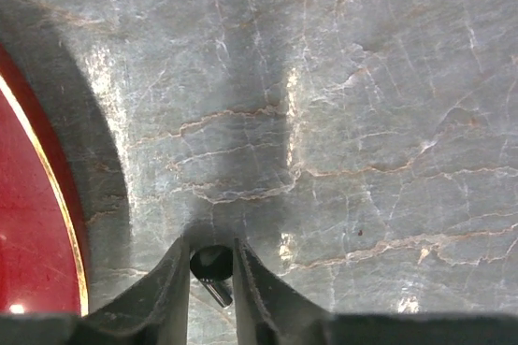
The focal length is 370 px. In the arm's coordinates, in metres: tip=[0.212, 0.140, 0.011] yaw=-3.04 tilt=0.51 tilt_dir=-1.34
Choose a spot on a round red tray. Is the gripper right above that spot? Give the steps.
Round red tray: at (1, 237)
Going straight down, the gripper lands at: (212, 247)
Error right in the picture ≈ -0.089 m
Error up in the picture ≈ 0.003 m
Picture right, in the arm's axes = (cos(yaw), sin(yaw)) = (cos(-3.04), sin(-3.04)) = (-0.995, -0.101)
Picture up, in the arm's axes = (-sin(yaw), cos(yaw)) = (0.101, -0.995)
Move = error right × picture right + error up × picture up = -0.089 × (-0.995, -0.101) + 0.003 × (0.101, -0.995) = (0.089, 0.006) m
New position = tip + move = (0.212, 0.140) + (0.089, 0.006) = (0.301, 0.146) m
Length of the move = √(0.089² + 0.006²) = 0.089 m
Lined up (within 0.02 m)? 0.089 ≥ 0.02, so no
